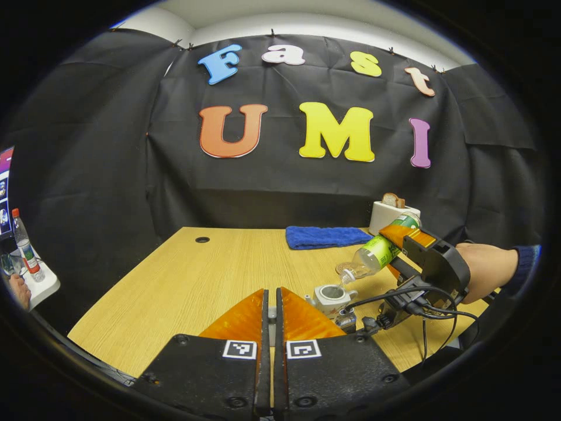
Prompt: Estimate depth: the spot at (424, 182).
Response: 75.4 centimetres

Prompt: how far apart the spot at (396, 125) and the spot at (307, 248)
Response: 79.7 centimetres

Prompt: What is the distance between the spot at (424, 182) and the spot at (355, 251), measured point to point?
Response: 61.0 centimetres

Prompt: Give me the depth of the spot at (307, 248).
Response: 62.0 centimetres

